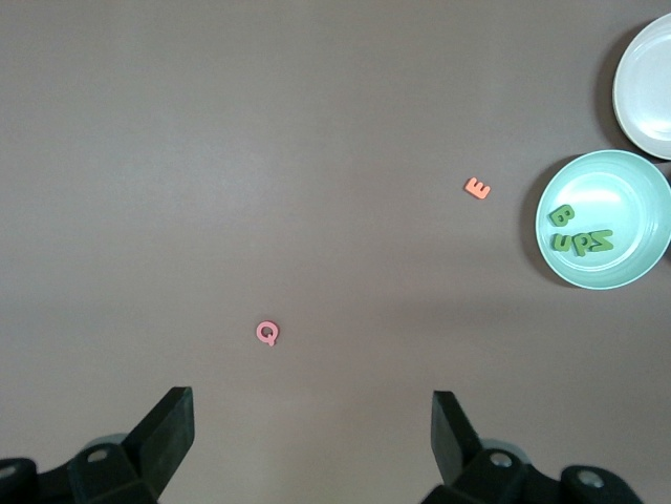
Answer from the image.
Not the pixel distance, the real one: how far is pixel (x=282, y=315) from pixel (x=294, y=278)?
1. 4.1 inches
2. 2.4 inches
2
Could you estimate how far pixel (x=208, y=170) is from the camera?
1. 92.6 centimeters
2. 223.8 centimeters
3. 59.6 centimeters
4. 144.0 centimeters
3
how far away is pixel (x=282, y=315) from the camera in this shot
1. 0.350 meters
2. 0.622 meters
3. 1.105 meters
2
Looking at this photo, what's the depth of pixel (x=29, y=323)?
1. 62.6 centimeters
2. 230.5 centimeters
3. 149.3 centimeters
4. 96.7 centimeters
1
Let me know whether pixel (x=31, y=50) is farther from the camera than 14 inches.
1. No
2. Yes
2
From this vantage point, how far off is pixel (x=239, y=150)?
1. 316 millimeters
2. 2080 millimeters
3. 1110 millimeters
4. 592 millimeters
4
